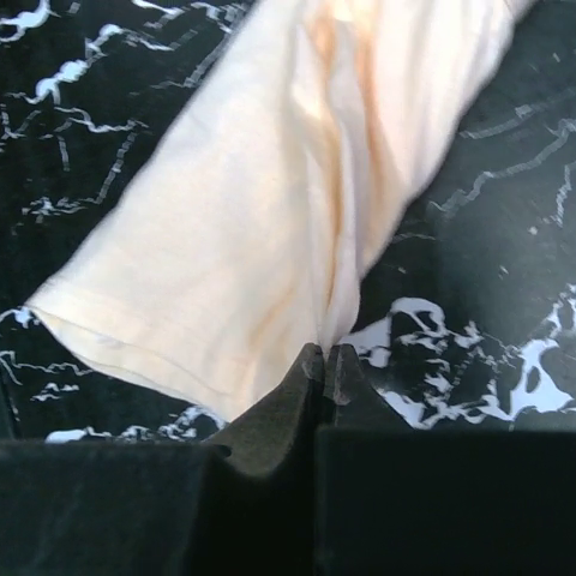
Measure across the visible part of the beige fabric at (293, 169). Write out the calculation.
Actual size: about 9.8 cm
Edge pixels: (196, 95), (387, 242)
Size in pixels = sqrt((387 - 196)^2 + (242 - 95)^2) = 241 px
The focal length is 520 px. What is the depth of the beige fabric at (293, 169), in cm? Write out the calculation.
Depth = focal length * actual size / size in pixels = 520 * 9.8 / 241 = 21.1 cm
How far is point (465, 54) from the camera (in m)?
0.17
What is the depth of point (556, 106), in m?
0.19
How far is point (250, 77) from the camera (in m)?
0.20
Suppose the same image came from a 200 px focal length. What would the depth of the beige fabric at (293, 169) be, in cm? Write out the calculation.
Depth = focal length * actual size / size in pixels = 200 * 9.8 / 241 = 8.1 cm
